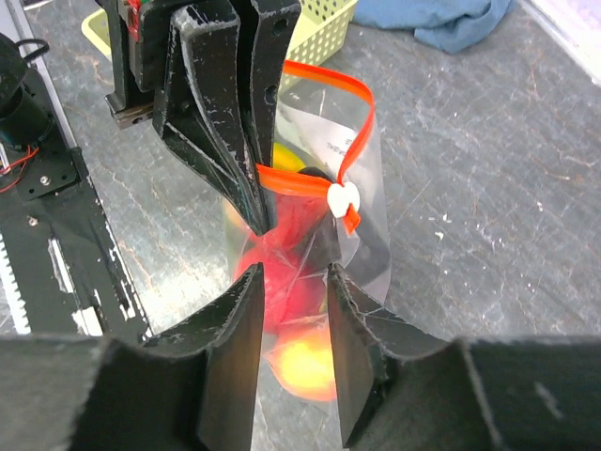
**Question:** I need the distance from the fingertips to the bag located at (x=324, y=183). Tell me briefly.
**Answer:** 2.2 inches, roughly.

